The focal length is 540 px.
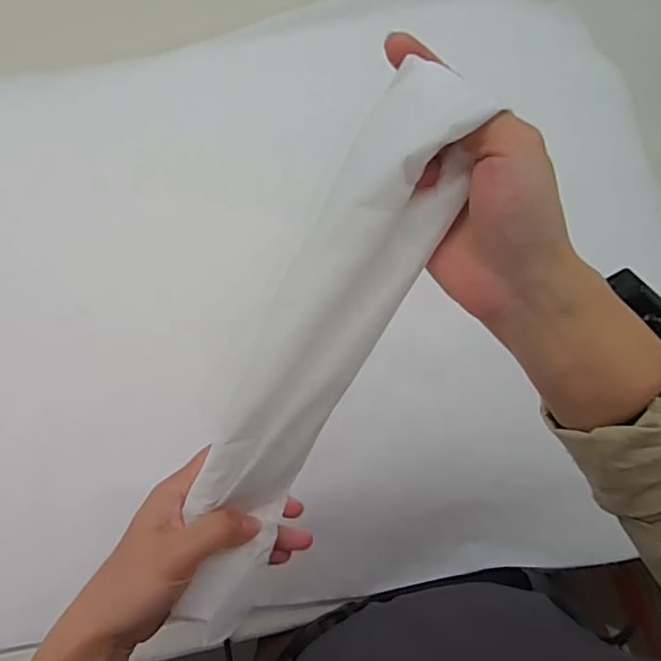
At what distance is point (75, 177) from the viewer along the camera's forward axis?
567 mm

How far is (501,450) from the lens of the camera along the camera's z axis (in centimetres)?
48.0

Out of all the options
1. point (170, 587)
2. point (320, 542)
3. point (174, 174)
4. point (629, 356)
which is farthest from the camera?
point (174, 174)

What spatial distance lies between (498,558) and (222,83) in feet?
1.83

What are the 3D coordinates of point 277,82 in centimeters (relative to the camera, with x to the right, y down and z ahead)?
(-6.0, -28.1, 61.6)

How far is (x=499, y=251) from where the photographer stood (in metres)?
0.24

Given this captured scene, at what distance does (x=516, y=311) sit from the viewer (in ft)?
0.83

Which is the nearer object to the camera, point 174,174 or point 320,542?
point 320,542

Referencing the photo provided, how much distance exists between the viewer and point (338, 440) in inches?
19.42

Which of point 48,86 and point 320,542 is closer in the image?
point 320,542

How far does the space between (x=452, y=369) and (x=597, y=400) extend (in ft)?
0.72

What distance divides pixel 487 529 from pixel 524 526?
0.04 meters

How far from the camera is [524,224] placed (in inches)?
9.08

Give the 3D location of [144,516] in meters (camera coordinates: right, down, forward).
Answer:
(-0.108, 0.108, 0.316)

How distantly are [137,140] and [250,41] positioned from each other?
0.543ft

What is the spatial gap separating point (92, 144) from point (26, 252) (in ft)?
0.44

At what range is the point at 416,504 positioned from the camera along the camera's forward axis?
1.577ft

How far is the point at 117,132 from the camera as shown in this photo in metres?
0.58

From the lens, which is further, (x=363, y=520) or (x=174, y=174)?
(x=174, y=174)

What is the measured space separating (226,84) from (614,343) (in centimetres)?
51.6

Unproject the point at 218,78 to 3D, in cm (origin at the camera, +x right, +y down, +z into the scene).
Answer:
(-12.5, -28.1, 60.6)

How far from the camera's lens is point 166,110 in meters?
0.60

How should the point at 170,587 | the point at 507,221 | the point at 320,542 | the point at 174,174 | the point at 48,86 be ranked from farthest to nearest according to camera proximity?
the point at 174,174 → the point at 48,86 → the point at 320,542 → the point at 170,587 → the point at 507,221
